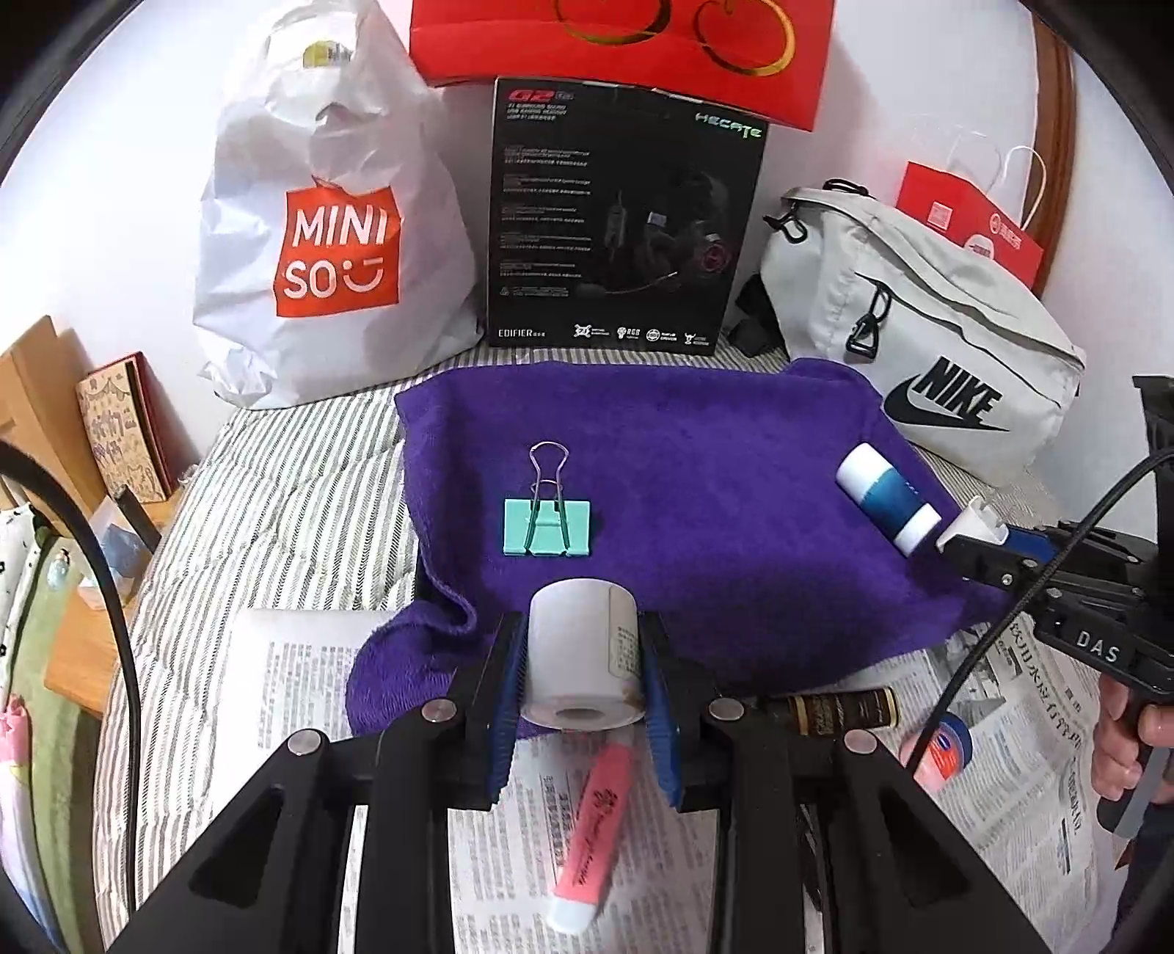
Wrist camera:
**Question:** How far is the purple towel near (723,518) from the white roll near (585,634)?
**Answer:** 167 mm.

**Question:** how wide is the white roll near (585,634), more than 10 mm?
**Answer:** Yes.

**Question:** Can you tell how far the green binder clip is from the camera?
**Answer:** 216 mm.

